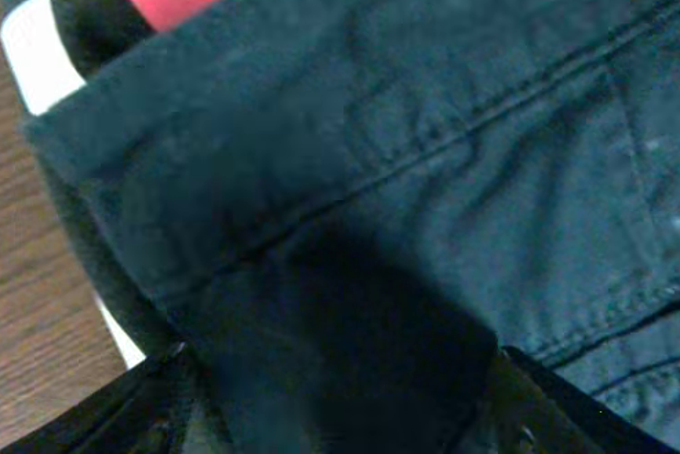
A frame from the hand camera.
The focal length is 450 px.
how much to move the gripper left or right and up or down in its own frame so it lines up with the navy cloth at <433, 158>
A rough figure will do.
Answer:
Right: 0.02 m / up: 0.04 m.
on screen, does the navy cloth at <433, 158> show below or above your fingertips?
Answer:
Above.
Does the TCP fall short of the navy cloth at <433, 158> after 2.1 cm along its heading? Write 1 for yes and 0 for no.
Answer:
0
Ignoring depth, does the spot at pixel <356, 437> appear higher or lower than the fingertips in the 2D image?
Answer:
Lower.
